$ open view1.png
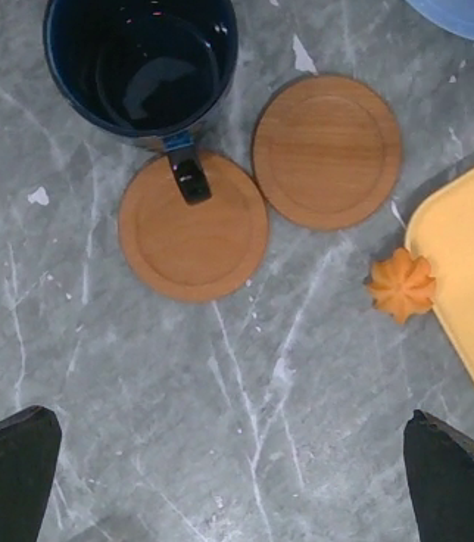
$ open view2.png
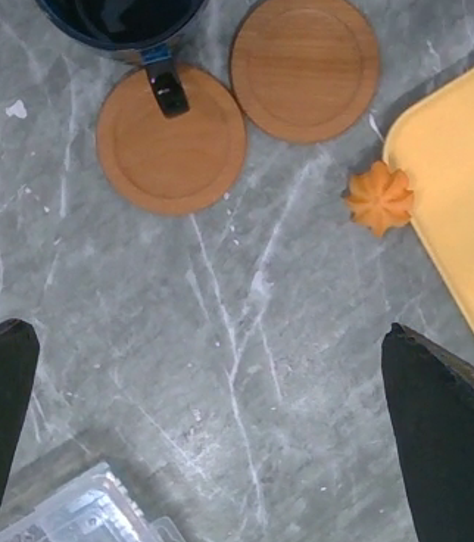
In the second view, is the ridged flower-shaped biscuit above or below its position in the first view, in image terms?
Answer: Above
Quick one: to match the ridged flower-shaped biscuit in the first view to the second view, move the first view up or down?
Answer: Up
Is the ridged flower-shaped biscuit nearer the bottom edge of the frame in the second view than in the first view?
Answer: No
